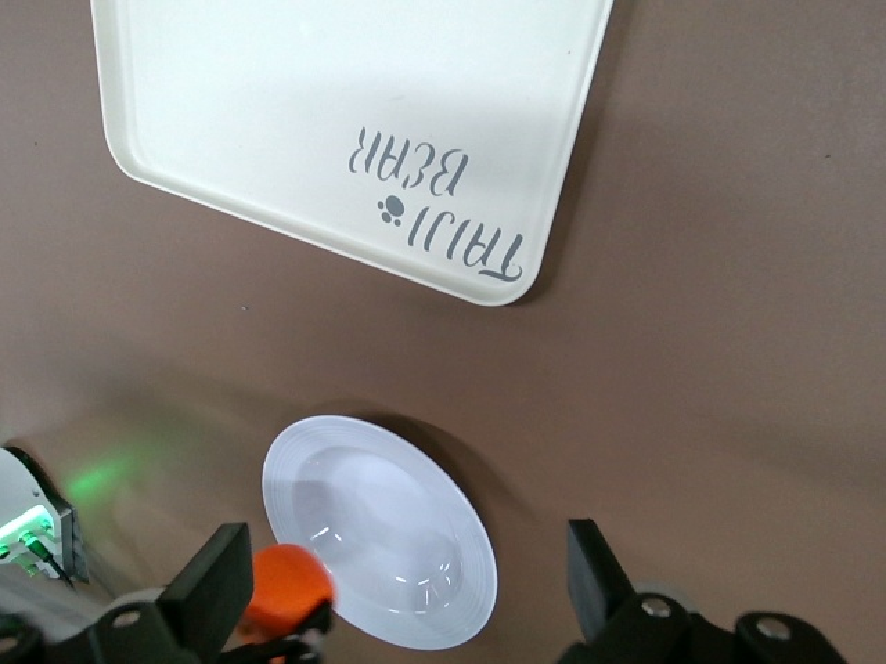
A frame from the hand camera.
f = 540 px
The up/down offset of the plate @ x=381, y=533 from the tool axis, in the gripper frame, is 14 centimetres down.
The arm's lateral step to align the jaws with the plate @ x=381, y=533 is 4 centimetres to the left.
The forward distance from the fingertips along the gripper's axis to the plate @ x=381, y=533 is 27 centimetres.
